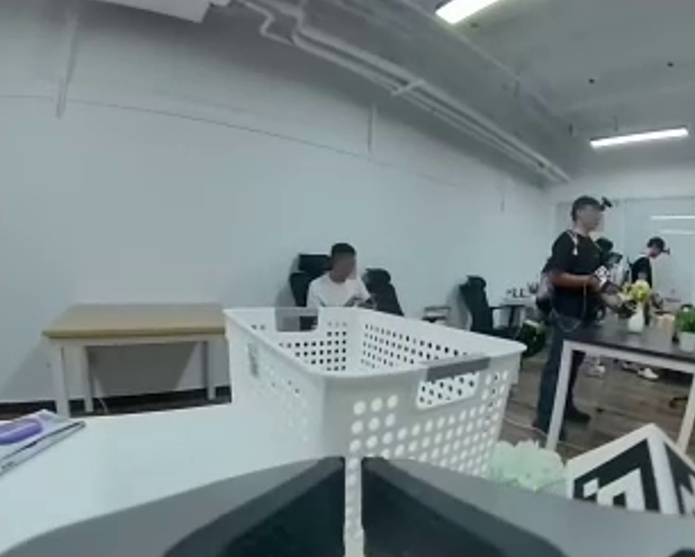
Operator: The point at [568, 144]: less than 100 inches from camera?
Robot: No
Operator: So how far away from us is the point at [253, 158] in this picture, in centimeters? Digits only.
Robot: 262
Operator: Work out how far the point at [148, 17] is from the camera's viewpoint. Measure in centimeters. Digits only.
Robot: 203
